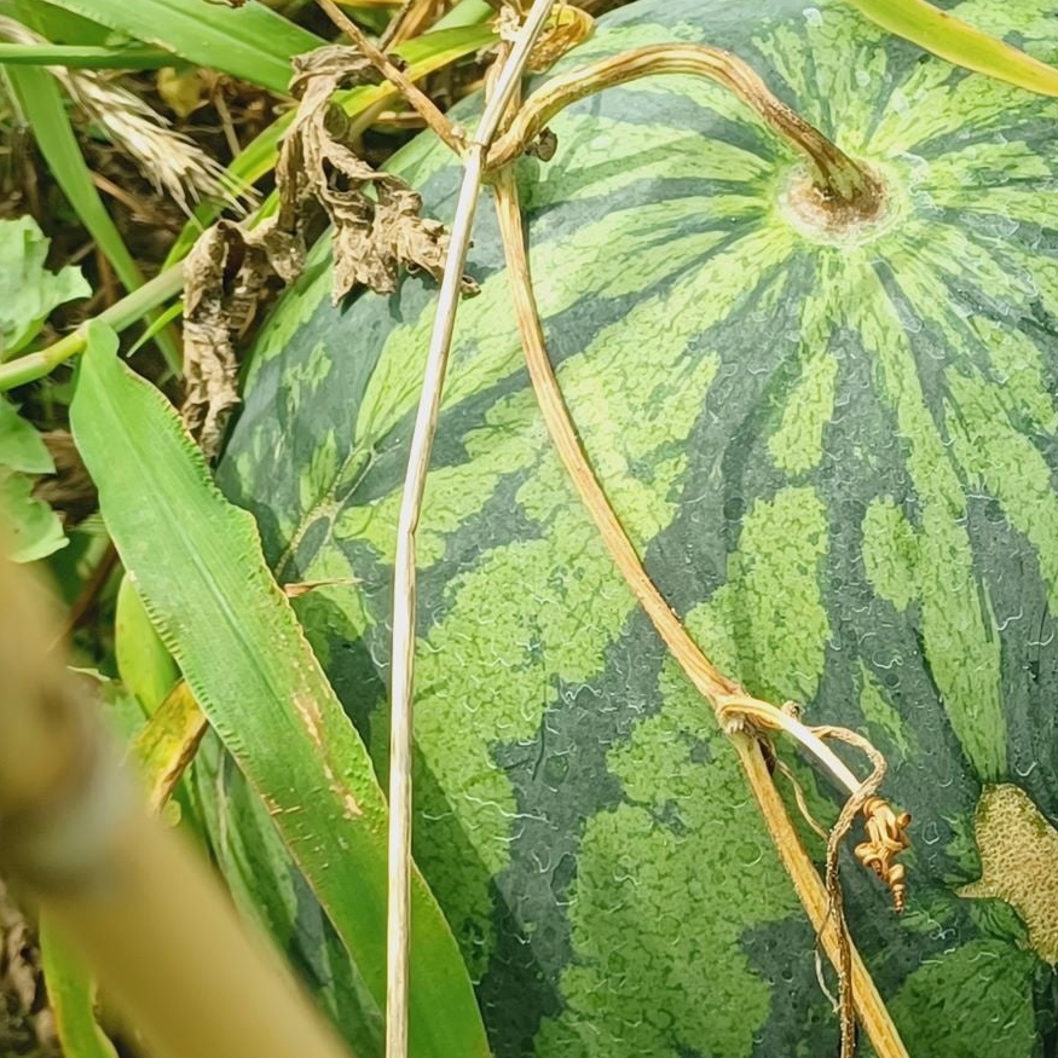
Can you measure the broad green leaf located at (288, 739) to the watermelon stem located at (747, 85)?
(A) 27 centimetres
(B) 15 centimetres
B
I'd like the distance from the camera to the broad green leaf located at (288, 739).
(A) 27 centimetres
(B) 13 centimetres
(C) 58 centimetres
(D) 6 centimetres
C
